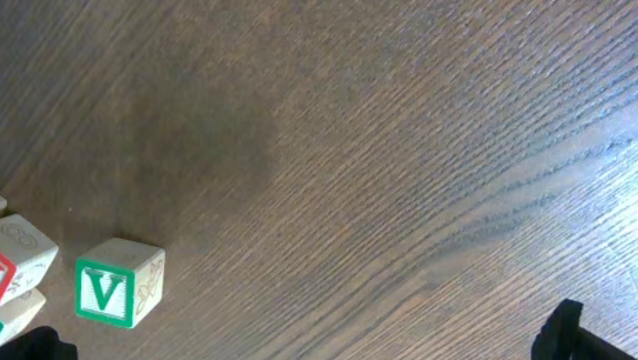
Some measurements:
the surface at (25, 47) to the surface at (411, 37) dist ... 180 mm
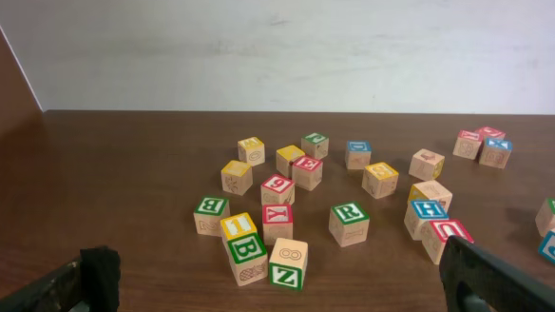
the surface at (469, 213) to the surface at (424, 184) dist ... 64 mm
